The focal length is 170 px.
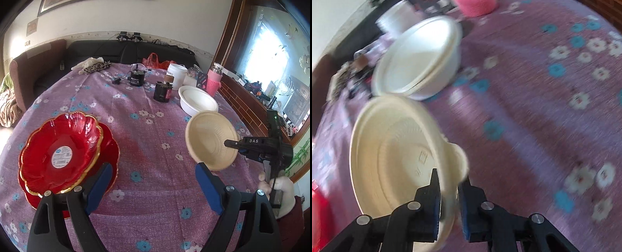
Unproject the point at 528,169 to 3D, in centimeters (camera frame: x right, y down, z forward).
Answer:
(5.5, 3.7, 13.4)

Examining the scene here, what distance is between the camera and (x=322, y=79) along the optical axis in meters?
1.155

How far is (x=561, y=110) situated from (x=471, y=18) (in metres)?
0.269

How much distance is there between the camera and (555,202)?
0.111 metres

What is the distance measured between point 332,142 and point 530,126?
46.8cm

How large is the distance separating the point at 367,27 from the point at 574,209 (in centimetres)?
167.1

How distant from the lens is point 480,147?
162mm

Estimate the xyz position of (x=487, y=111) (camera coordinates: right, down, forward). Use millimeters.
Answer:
(22, -16, 177)

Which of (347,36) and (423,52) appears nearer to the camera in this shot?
(423,52)

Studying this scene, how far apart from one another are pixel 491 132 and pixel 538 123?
0.047 metres

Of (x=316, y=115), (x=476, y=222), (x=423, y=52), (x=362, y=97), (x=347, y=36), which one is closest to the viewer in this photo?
(x=476, y=222)

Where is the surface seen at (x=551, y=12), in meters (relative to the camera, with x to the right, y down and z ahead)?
(0.145, -0.183, 0.195)

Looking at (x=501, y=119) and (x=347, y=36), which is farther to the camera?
(x=347, y=36)

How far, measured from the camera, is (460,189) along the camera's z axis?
92 mm

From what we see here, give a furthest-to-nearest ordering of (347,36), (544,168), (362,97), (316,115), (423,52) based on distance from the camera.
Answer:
(347,36) → (316,115) → (362,97) → (423,52) → (544,168)

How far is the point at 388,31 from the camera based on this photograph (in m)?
0.297

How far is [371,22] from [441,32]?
4.618 feet

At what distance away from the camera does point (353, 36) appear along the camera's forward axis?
1124 mm

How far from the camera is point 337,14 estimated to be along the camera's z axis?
993 millimetres

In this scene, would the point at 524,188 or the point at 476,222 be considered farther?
the point at 524,188

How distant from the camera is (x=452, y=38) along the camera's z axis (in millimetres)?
172

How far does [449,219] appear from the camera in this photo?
0.091 m

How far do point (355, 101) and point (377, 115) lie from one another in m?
0.323
